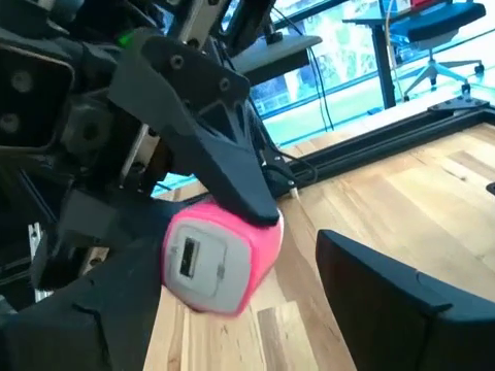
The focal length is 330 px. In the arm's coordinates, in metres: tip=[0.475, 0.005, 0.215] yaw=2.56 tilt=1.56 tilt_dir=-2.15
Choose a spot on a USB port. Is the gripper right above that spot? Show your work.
USB port: pixel (191, 246)
Going straight down, the gripper lands at: (247, 241)
Offset right in the image: about -0.014 m
Offset up in the image: about -0.012 m
Image right, in the arm's axes = (cos(yaw), sin(yaw)) = (cos(2.56), sin(2.56)) = (-0.836, 0.549)
Image up, in the arm's axes = (-sin(yaw), cos(yaw)) = (-0.549, -0.836)
Move = offset right * image right + offset up * image up = -0.014 * (-0.836, 0.549) + (-0.012) * (-0.549, -0.836) = (0.018, 0.002) m
Target = tip + move = (0.475, 0.005) + (0.018, 0.002) = (0.493, 0.007) m
Length of the move = sqrt(0.018^2 + 0.002^2) = 0.018 m
Lined up (within 0.02 m)? 0.018 < 0.02, so yes
